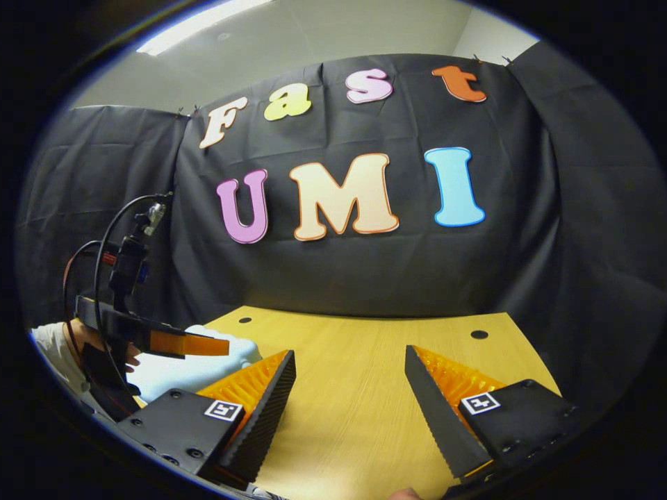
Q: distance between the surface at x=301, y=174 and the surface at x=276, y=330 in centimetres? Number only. 63.5
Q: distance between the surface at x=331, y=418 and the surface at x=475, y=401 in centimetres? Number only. 40.1
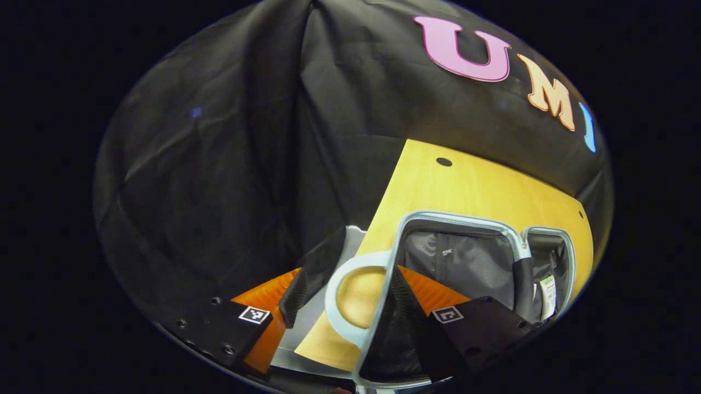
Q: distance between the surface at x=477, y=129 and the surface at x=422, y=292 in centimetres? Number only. 63.9
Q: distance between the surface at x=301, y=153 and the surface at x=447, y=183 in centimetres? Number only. 54.2
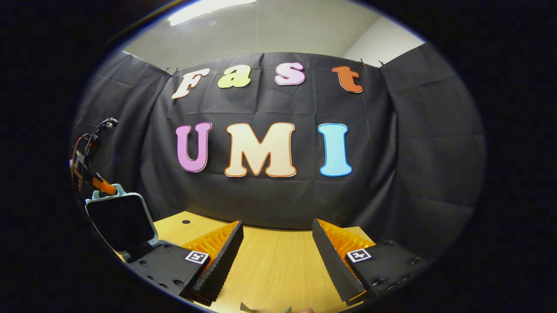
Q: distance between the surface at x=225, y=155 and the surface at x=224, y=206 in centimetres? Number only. 31.4
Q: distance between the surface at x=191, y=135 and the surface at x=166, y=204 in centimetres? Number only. 58.4
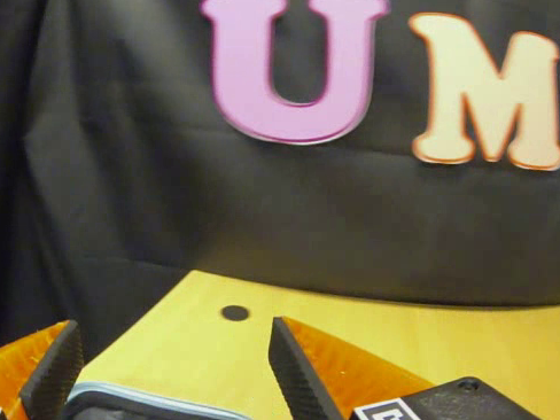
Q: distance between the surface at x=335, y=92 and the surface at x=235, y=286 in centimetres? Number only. 45.3
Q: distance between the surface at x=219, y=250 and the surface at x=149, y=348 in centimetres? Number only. 29.4
